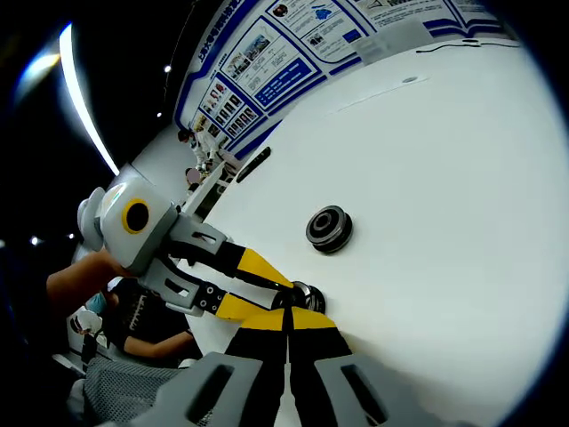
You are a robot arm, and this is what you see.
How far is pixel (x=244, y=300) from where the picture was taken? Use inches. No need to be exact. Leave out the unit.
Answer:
5
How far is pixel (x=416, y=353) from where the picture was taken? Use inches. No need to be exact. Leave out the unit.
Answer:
3
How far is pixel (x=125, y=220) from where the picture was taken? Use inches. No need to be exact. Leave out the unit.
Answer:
4
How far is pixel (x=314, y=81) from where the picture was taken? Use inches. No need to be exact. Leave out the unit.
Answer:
69
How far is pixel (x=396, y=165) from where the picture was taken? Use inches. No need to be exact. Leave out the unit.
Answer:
7
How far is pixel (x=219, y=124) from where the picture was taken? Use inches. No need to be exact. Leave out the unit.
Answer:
116
